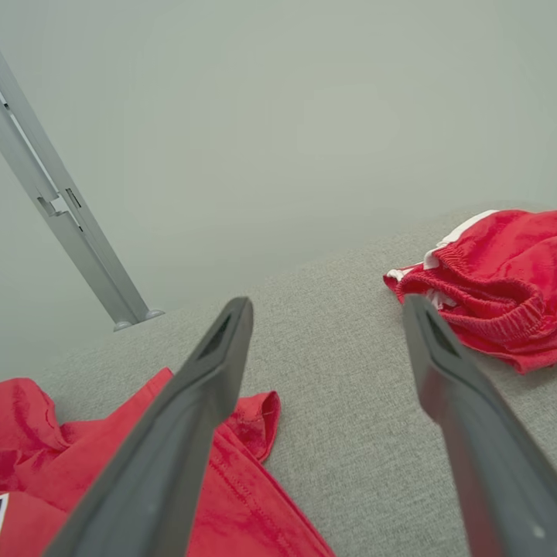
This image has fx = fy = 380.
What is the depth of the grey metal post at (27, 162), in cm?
62.8
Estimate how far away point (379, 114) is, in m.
0.678
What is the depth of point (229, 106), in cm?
62.6
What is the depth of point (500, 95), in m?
0.708
